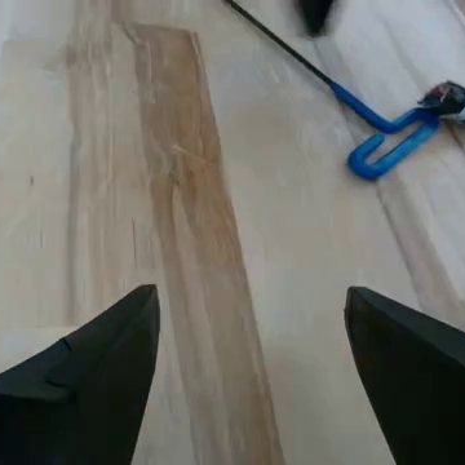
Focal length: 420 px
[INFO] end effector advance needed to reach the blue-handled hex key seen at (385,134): 121 millimetres.
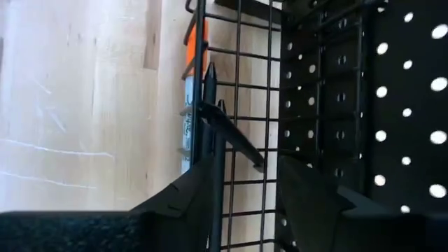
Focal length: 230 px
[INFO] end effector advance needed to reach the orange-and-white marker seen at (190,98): 64 millimetres.
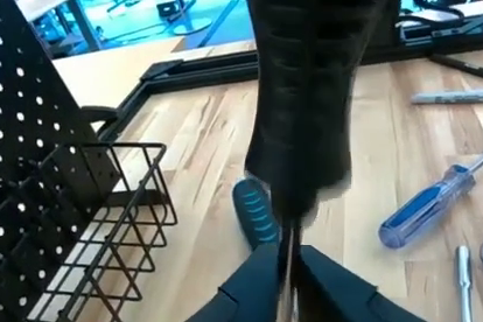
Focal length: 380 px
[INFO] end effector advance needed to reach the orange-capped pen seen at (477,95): 317 millimetres.
